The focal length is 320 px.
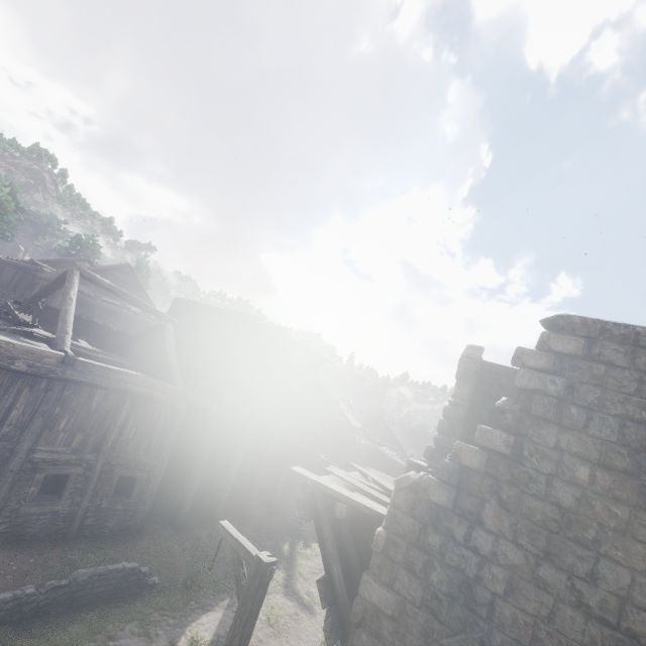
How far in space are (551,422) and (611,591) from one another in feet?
7.73

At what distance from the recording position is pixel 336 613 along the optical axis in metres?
6.43

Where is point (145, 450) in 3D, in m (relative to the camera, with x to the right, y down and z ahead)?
(-7.23, 5.21, 13.18)

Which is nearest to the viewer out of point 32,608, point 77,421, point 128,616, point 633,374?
point 633,374

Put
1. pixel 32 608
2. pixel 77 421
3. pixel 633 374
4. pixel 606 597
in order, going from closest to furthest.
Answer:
pixel 606 597 < pixel 633 374 < pixel 32 608 < pixel 77 421

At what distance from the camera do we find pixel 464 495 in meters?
5.81

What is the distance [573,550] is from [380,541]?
3.07 metres

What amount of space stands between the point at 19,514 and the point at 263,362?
10980 mm

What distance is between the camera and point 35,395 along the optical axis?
33.6 feet

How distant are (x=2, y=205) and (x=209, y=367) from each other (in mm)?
35304

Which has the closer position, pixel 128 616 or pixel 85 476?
pixel 128 616

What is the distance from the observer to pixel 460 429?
33.7 feet

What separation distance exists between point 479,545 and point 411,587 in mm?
1445

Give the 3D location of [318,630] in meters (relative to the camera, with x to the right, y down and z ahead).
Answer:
(-0.17, 11.40, 11.98)

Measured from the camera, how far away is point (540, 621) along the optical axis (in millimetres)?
4867

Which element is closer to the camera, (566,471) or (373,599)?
(566,471)

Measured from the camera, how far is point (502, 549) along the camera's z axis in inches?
210

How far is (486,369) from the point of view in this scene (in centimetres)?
1138

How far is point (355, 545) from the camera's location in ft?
27.3

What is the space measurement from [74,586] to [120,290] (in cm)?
1163

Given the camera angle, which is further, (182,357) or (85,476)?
(182,357)

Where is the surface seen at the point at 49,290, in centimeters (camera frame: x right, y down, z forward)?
(-1266, -152, 1498)

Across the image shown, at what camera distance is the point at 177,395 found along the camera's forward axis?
1390cm
